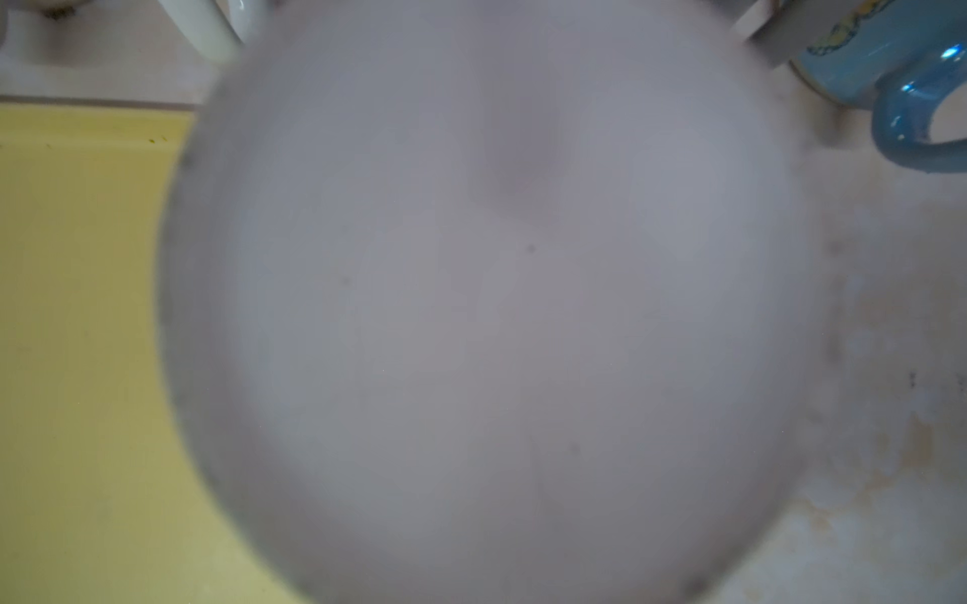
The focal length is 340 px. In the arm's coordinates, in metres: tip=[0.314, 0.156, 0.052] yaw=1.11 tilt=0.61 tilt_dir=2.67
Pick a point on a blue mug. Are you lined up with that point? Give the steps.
Blue mug: pixel (851, 61)
Where the gripper would land, going straight down: (464, 440)
Offset right in the picture ≈ 0.151 m
Offset up in the picture ≈ 0.137 m
Picture right, in the arm's axes = (cos(yaw), sin(yaw)) = (cos(1.11), sin(1.11)) = (0.445, 0.896)
Picture up, in the arm's axes = (-sin(yaw), cos(yaw)) = (-0.896, 0.445)
Move = offset right · picture right + offset up · picture up = 0.151 · (0.445, 0.896) + 0.137 · (-0.896, 0.445) = (-0.056, 0.196) m
Goal = tip + move = (0.314, 0.156) + (-0.056, 0.196) = (0.258, 0.352) m
Distance to move = √((-0.056)² + 0.196²) = 0.204 m
Lined up (within 0.02 m)? 0.204 ≥ 0.02, so no
